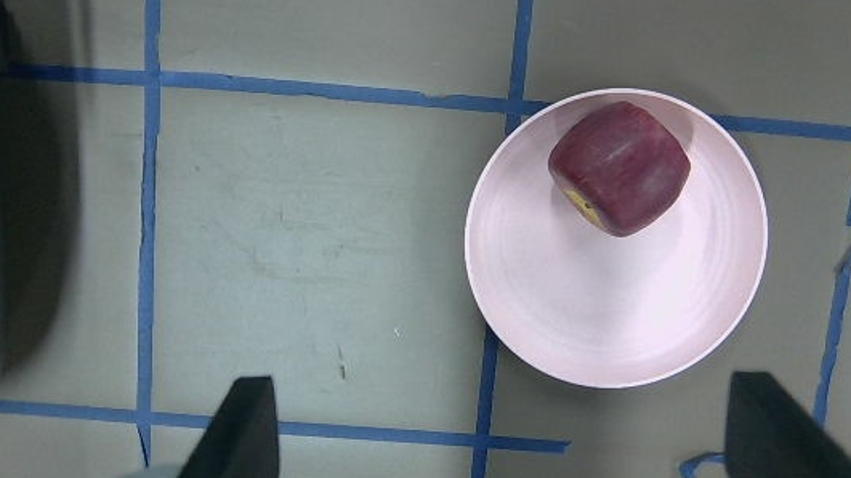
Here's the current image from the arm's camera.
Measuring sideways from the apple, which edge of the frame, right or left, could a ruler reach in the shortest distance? right
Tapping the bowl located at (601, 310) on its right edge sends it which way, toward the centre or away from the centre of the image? toward the centre
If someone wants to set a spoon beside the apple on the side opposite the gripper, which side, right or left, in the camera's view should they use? right
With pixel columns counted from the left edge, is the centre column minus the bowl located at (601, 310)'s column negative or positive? negative
